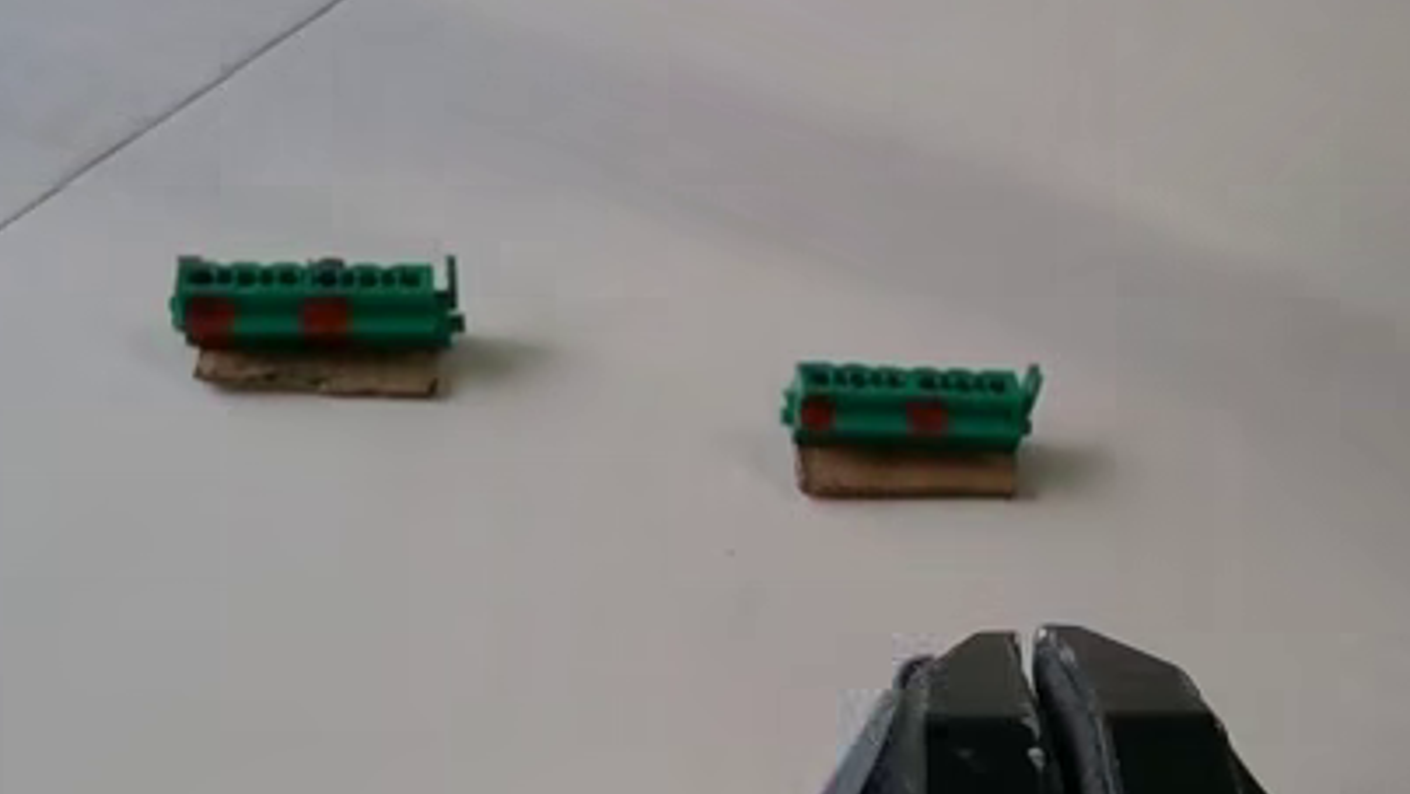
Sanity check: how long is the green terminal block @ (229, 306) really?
Around 4.7 cm
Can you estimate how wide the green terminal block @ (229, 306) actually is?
Around 1.5 cm
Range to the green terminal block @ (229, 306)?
Around 23.6 cm
